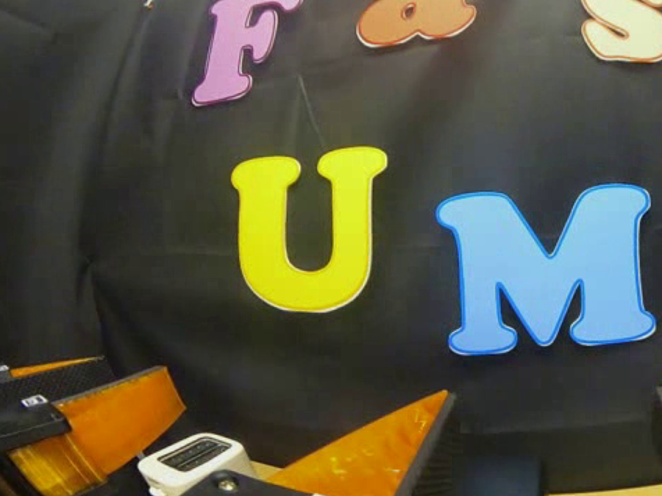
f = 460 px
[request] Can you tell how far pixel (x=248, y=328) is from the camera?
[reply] 86.9cm, roughly.
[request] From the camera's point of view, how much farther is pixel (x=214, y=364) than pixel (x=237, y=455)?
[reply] It's 16.8cm farther away.
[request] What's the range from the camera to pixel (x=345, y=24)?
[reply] The depth is 79.5cm.
